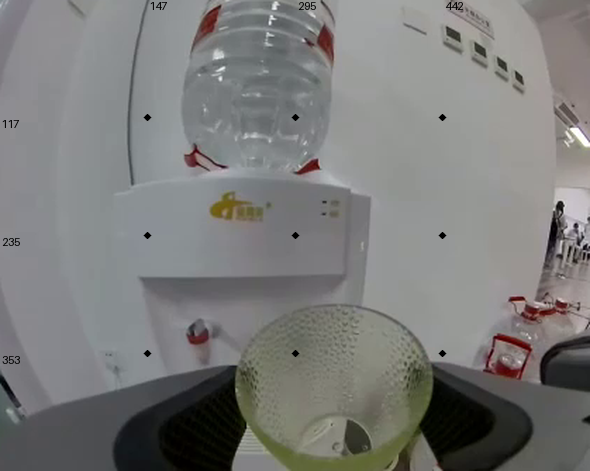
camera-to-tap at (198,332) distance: 222 millimetres
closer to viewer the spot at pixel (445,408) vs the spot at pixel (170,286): the spot at pixel (445,408)
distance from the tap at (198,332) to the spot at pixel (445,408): 243 millimetres
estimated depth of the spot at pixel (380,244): 552 millimetres
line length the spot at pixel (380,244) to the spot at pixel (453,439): 541 millimetres
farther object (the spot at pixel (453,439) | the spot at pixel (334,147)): the spot at pixel (334,147)
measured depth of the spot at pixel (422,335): 613 millimetres
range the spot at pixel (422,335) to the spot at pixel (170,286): 760 millimetres
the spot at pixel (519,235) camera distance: 610 millimetres
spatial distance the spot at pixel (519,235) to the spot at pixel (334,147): 891 millimetres
